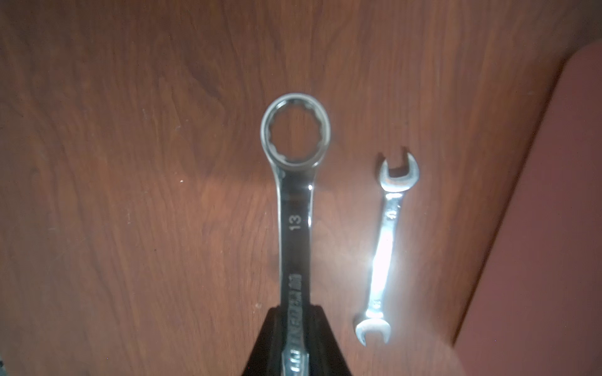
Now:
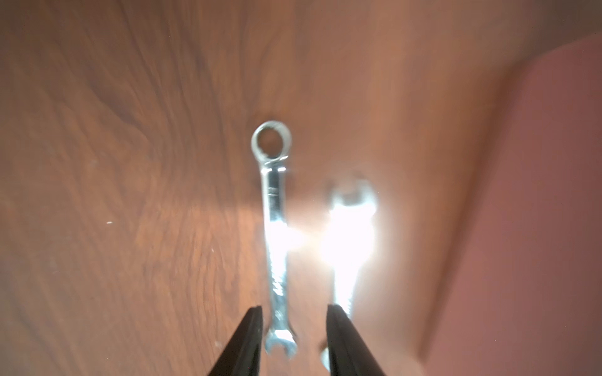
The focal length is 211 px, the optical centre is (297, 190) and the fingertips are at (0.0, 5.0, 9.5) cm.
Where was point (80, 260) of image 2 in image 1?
[151, 214]
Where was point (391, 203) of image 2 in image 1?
[433, 180]
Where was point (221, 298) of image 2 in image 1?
[267, 259]
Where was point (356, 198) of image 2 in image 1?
[401, 173]
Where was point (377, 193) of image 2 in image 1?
[420, 169]
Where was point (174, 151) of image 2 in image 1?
[245, 120]
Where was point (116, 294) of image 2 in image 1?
[176, 247]
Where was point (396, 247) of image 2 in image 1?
[436, 224]
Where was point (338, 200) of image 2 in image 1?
[383, 174]
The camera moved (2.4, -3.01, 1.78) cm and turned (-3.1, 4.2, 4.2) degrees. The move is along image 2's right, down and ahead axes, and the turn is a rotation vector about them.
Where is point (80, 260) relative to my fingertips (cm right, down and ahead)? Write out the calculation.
Same point in image 1: (151, 214)
Lens distortion: small
Without the rotation = (151, 214) rotated by (3.1, -4.2, -4.2) degrees = (130, 215)
Shift in x = 130 - 80 = 50 px
Pixels from centre = 130 - 297 = -167 px
Depth = (focal length * move right - pixels from centre * move ahead) / shift = (211 * 2.4 - (-167) * 1.78) / 50 = (506.4 - (-297.26)) / 50 = 803.66 / 50 = 16.1 cm
Right of the camera ≈ -16.7 cm
Down from the camera ≈ 5.0 cm
From the fingertips = (right, down, depth) - fingertips = (-16.7, 5.0, 16.1) - (0.0, 5.0, 9.5) = (-16.7, 0.0, 6.6) cm
Would the fingertips close on that exact spot? no
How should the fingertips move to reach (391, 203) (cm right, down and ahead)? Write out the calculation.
Same point in image 1: (433, 180)
Lens distortion: small
Without the rotation = (433, 180) rotated by (3.1, -4.2, -4.2) degrees = (411, 160)
Shift in y = 160 - 203 = -43 px
Pixels from centre = 160 - 190 = -30 px
Depth = (focal length * move down - pixels from centre * move ahead) / shift = (211 * (-3.01) - (-30) * 1.78) / (-43) = (-635.11 - (-53.4)) / (-43) = -581.71 / (-43) = 13.5 cm
Right of the camera = (x - centre x) * depth / focal length = (391 - 297) * 13.5 / 211 = 6.0 cm
Down from the camera = (y - centre y) * depth / focal length = (203 - 190) * 13.5 / 211 = 0.8 cm
From the fingertips = (right, down, depth) - fingertips = (6.0, 0.8, 13.5) - (0.0, 5.0, 9.5) = (6.0, -4.2, 4.0) cm
Would the fingertips close on that exact spot? no
